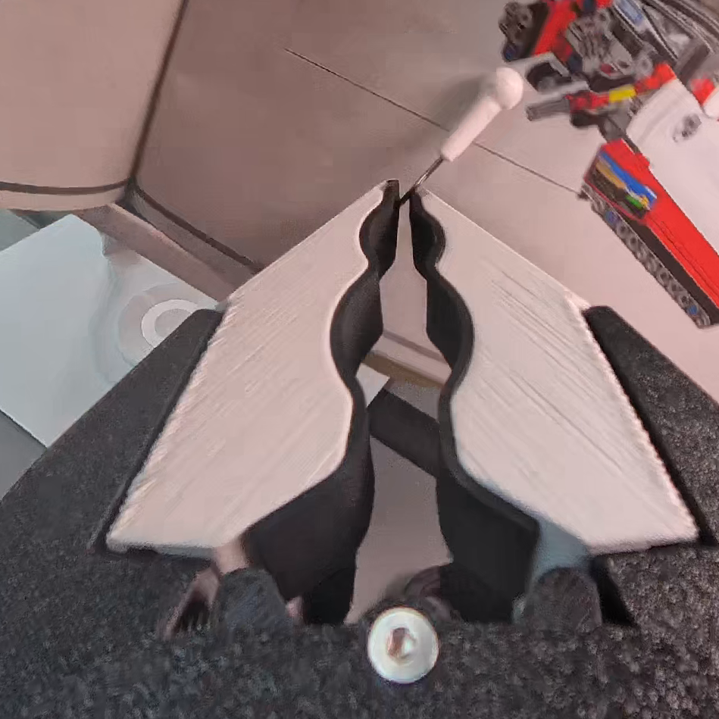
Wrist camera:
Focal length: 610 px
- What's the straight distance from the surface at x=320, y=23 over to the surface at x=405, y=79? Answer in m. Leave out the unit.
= 0.026
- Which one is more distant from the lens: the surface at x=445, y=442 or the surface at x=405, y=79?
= surface at x=405, y=79
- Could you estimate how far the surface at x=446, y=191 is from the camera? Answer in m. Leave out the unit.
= 0.152
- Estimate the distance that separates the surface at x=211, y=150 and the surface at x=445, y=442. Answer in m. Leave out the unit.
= 0.125
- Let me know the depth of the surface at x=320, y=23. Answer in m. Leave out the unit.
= 0.143
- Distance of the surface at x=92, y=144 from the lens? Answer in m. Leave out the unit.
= 0.168
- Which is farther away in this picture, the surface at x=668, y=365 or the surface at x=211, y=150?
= surface at x=211, y=150
